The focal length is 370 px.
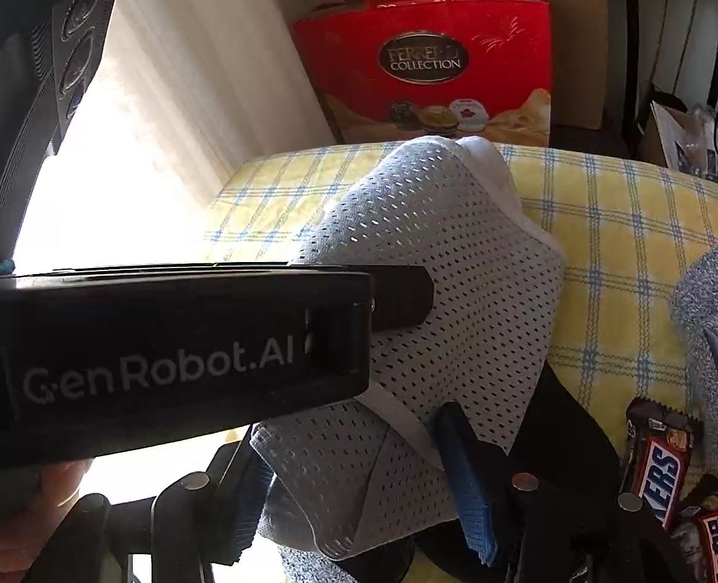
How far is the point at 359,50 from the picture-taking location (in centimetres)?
41.1

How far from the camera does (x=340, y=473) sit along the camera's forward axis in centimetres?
8.5

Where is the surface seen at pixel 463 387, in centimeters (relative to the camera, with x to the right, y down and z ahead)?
(3.3, 3.0, 11.1)

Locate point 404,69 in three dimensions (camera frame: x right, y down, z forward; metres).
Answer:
(0.058, -0.290, 0.417)

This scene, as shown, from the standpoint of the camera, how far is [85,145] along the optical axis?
0.759 feet

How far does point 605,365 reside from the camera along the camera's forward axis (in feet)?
0.455

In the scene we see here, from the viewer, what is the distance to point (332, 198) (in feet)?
0.806

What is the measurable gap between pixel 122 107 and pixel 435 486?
11.86 inches

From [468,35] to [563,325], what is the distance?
1.214ft

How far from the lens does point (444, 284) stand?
116 mm

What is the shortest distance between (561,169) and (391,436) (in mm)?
204

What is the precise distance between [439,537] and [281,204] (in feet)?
0.768

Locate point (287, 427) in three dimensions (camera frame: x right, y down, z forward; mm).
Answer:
(-17, 33, 84)

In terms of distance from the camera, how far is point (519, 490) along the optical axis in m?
0.067

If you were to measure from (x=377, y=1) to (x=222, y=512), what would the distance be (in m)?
0.513

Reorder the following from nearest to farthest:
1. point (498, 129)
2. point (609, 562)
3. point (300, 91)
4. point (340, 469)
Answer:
1. point (609, 562)
2. point (340, 469)
3. point (300, 91)
4. point (498, 129)

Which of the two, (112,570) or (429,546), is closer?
(112,570)

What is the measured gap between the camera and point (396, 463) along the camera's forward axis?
0.094 m

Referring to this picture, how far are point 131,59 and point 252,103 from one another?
7.44 inches

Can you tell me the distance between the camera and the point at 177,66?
281 millimetres

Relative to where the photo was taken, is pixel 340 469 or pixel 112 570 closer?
pixel 112 570

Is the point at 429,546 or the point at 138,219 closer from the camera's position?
the point at 429,546

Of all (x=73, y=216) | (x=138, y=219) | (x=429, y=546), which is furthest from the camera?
(x=138, y=219)
